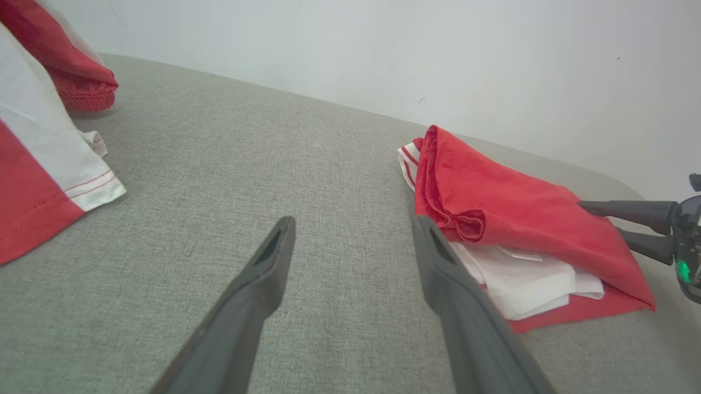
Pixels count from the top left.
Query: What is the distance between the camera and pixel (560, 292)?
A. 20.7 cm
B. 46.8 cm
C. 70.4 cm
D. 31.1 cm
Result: A. 20.7 cm
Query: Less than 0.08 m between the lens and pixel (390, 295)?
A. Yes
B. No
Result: B. No
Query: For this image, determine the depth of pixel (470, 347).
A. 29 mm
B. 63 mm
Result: B. 63 mm
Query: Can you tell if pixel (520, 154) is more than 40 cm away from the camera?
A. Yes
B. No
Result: A. Yes
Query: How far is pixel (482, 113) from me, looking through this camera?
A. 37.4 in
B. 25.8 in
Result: B. 25.8 in
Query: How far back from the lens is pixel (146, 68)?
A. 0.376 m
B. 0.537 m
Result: A. 0.376 m
